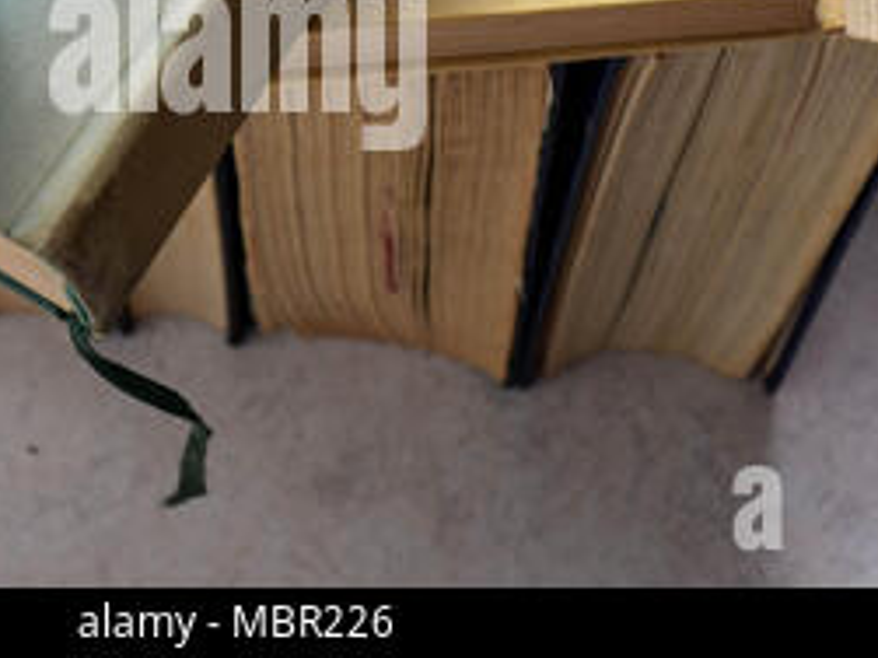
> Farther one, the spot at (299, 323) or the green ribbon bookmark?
spot at (299, 323)
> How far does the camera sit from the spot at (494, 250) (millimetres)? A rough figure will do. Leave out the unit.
758
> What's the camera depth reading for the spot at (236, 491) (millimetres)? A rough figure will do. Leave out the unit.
845
